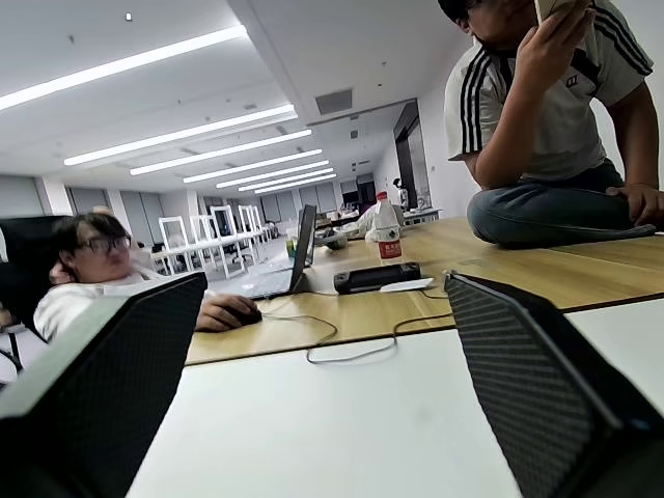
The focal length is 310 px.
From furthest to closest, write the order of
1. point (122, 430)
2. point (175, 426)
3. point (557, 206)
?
point (557, 206) → point (175, 426) → point (122, 430)

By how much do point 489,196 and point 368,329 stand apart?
22.96 inches

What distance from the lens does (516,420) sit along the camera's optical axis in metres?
0.065

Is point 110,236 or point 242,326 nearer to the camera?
point 242,326

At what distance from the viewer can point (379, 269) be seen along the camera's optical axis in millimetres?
755

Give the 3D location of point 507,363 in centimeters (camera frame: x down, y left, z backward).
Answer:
(2.1, -3.7, -6.7)

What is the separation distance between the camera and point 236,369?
0.441 meters

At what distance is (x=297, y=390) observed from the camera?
35.9 cm

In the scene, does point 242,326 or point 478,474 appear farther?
point 242,326

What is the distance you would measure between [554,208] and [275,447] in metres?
0.826

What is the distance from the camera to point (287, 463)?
25.7 cm

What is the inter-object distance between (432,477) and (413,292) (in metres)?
0.442

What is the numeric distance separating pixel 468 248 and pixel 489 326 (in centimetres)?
98.1

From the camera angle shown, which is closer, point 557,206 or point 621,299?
point 621,299

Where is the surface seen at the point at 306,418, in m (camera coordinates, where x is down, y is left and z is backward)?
(0.149, 0.025, -0.306)

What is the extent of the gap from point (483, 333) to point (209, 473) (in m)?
0.281

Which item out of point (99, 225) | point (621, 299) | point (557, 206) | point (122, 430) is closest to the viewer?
point (122, 430)

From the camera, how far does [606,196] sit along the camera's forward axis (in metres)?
0.765

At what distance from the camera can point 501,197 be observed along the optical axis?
0.821 m

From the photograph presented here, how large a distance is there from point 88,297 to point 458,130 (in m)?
1.104

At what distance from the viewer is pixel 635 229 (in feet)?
2.348

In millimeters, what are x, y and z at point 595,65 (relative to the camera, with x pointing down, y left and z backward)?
(-526, -693, -817)

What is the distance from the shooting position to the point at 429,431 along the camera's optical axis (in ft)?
0.853
